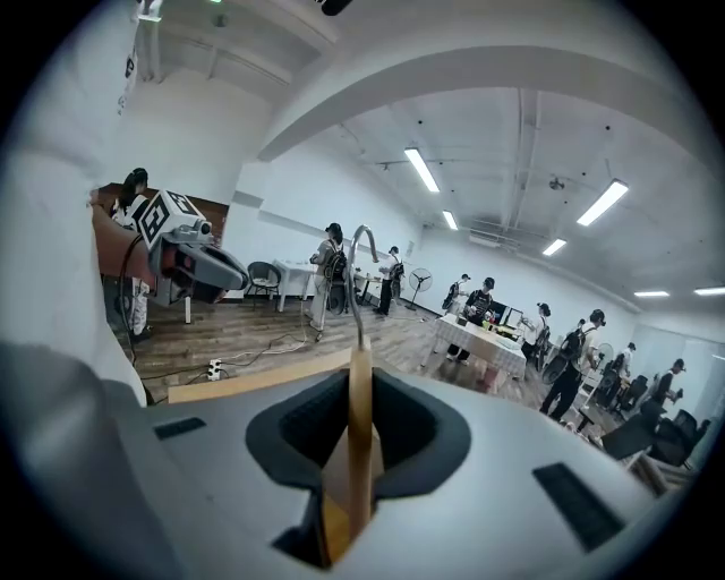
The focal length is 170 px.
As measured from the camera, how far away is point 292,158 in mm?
2075

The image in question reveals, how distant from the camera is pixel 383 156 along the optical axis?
279.2cm

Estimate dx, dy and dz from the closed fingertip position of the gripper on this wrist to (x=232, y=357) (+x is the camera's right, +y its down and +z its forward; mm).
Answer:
(-1240, 606, 1249)

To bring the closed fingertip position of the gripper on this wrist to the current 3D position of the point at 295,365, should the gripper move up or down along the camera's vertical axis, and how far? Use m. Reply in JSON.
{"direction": "down", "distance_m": 0.252}

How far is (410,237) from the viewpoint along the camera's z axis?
535.2cm

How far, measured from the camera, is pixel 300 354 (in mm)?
1808

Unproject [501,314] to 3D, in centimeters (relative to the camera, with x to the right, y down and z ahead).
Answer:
(300.7, 54.7, 309.2)

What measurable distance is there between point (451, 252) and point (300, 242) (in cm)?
463.4

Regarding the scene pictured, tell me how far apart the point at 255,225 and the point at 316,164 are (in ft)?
4.561

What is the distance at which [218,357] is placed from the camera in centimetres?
127.0

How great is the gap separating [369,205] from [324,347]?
3096 mm

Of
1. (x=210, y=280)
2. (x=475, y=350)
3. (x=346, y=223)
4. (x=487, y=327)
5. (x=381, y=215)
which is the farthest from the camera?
(x=381, y=215)

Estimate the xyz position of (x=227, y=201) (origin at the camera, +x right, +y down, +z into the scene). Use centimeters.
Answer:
(-174.5, -113.9, 172.8)

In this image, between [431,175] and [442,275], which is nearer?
[431,175]

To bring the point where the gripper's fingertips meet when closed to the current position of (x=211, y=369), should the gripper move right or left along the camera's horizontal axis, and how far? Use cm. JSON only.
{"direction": "left", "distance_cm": 125.6}

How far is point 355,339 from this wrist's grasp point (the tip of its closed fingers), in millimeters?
2541

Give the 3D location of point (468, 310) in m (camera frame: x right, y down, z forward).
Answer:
(1.684, 0.348, 2.455)

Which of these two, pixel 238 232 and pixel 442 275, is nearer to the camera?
pixel 238 232

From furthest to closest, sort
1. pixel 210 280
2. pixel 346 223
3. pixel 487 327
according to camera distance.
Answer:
pixel 346 223, pixel 487 327, pixel 210 280

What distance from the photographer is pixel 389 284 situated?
390.2 centimetres

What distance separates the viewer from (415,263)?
5.909m

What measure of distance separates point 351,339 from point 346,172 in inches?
116.55

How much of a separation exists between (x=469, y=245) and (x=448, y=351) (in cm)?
373.1

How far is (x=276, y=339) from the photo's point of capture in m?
1.909

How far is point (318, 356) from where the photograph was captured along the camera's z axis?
1.881 meters

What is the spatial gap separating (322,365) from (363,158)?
371.0 cm
